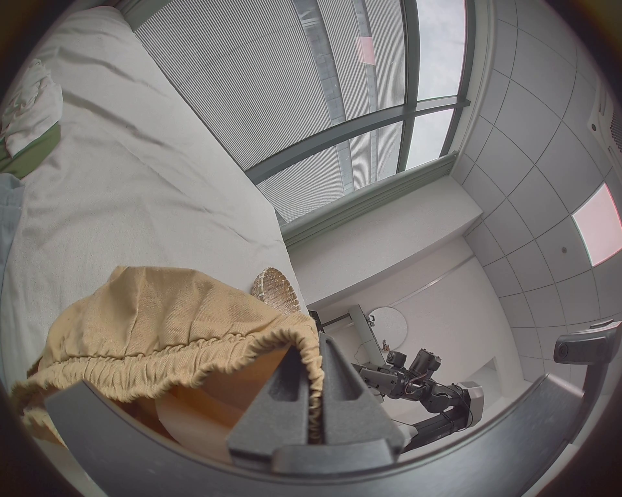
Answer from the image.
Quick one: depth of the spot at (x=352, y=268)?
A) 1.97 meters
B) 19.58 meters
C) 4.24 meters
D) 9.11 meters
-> A
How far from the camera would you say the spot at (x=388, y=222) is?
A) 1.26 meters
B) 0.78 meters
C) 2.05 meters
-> C
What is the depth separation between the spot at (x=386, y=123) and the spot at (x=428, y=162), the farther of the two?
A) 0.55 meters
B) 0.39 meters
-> A
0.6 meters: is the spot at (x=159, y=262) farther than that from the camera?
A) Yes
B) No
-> B
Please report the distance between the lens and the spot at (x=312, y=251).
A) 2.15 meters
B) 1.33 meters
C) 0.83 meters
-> A
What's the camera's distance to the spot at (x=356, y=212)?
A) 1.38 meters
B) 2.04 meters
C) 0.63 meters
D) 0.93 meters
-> B
